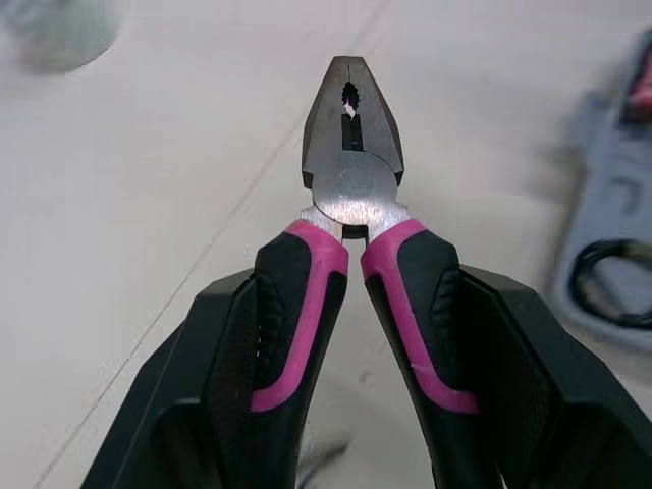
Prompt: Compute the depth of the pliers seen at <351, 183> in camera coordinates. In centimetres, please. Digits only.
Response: 9.3

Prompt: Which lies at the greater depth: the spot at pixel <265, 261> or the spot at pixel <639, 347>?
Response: spot at pixel <639, 347>

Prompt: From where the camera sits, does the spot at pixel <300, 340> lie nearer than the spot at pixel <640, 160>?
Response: yes

